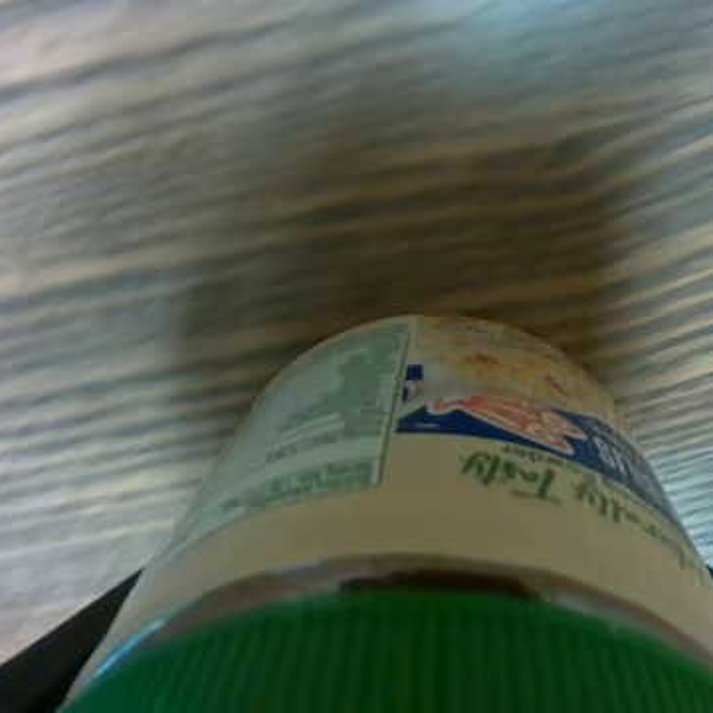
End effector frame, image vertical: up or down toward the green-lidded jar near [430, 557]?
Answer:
Up in the wrist-cam view.
